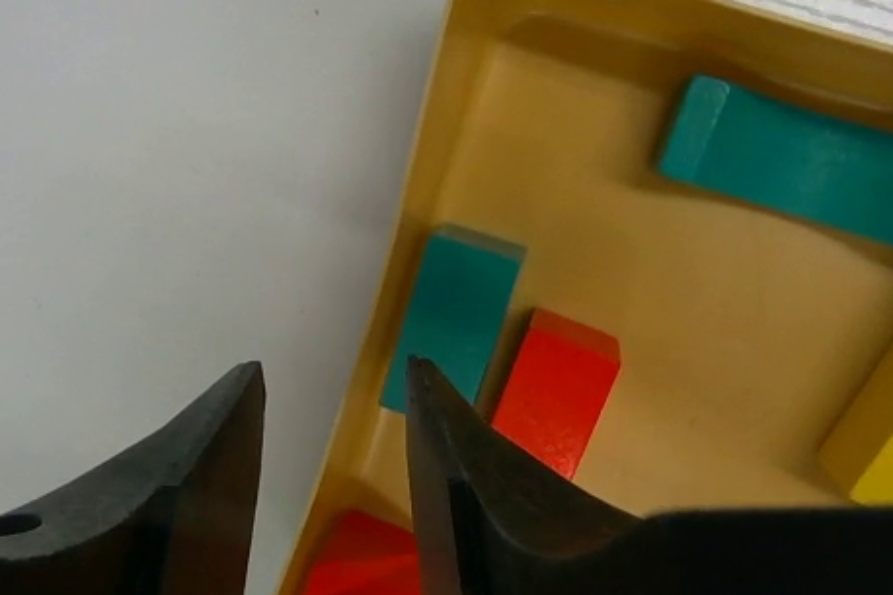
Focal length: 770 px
Looking through the back of a transparency of this image, is the red wedge on the left or right of the teal bar?
right

From the camera's view, the space between the teal block near (x=455, y=318) and the teal bar lies on which side of the teal bar, right or left?
left

Sweeping a vertical line from the image's left edge toward its right, would it reach the red block near (x=558, y=391) before the red wedge?
no

